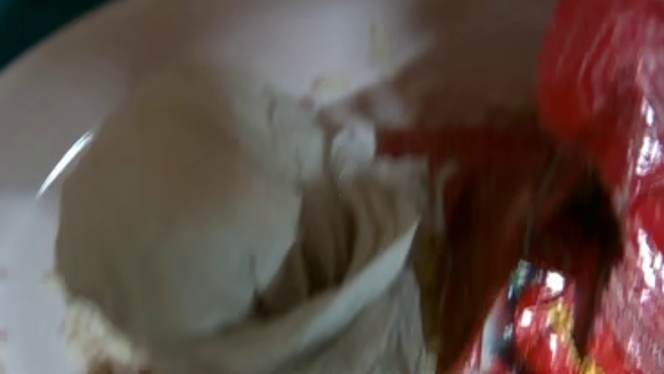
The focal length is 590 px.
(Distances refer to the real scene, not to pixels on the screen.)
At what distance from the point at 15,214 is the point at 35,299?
2.0 cm

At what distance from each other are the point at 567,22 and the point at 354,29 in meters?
0.031

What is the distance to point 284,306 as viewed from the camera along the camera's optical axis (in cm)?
8.1

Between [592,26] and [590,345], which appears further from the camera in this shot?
[590,345]

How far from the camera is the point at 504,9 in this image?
3.69 inches

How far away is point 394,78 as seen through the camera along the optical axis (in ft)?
0.325

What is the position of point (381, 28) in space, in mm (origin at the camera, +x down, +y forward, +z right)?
(-25, 94, 8)

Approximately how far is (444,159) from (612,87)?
0.085 feet

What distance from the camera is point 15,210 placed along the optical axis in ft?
0.327

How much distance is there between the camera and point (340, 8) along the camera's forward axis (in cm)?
9.0

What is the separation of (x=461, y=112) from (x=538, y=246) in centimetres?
2.6

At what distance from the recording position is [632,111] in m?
0.081

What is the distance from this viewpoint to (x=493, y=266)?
9.5 centimetres

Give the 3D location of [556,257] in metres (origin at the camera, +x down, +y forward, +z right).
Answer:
(0.011, 0.094, 0.035)

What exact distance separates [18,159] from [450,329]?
0.252 feet

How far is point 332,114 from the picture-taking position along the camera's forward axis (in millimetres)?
99

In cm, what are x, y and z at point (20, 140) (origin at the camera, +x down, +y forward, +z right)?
(-0.7, 8.8, -4.8)

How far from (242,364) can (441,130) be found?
0.165 ft

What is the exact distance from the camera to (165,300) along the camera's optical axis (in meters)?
0.078

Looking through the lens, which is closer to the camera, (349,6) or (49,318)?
(349,6)
